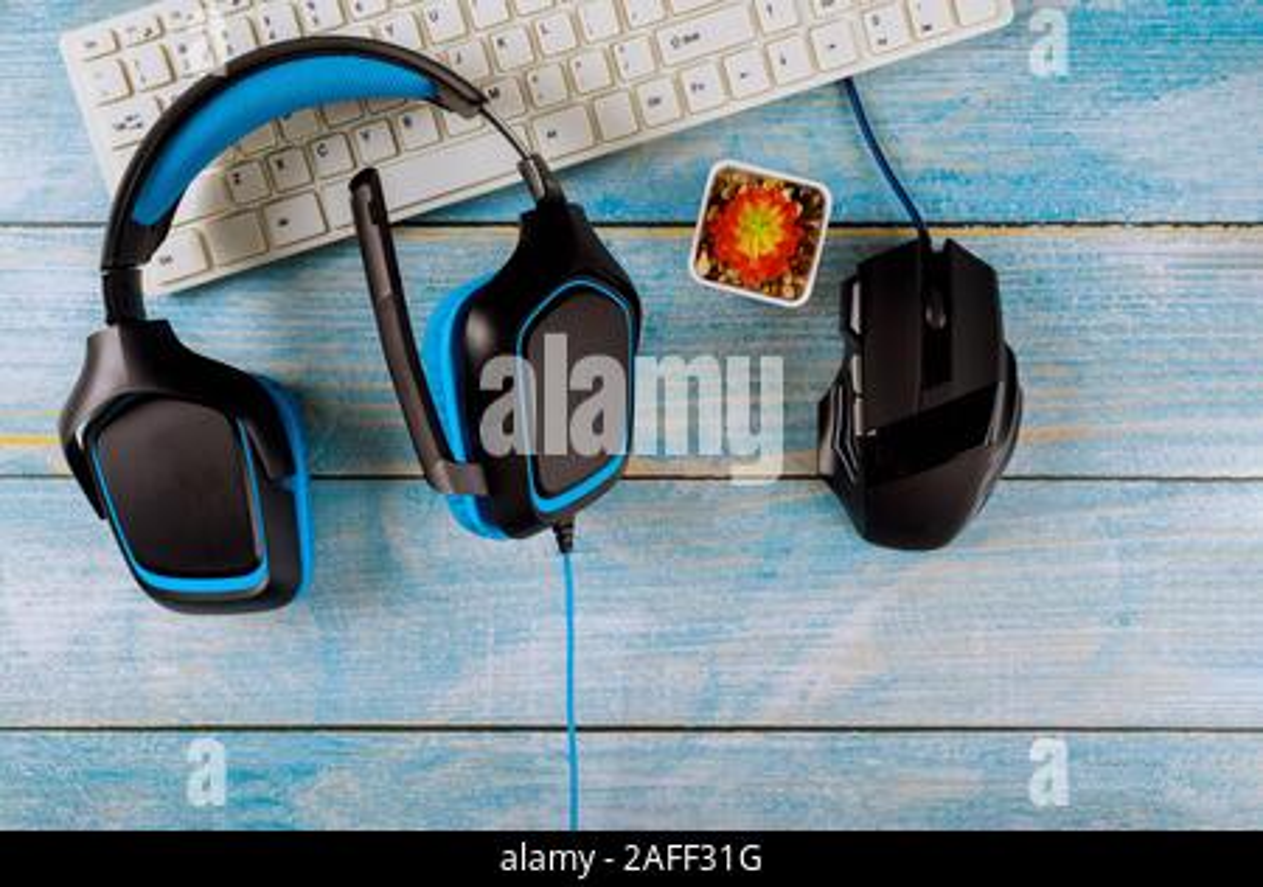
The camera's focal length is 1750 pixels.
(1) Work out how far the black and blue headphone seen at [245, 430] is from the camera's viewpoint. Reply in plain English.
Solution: That's 70.0 centimetres.
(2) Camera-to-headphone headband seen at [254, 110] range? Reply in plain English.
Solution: The headphone headband seen at [254, 110] sits about 68.0 centimetres away.
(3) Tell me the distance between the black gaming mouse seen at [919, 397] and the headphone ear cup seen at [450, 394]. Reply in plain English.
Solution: Straight line: 18.5 centimetres.
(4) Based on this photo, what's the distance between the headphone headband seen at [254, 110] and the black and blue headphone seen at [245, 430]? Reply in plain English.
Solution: Somewhere around 12.6 centimetres.
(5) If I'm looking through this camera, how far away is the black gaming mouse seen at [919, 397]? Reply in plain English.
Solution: I'd say 69.6 centimetres.
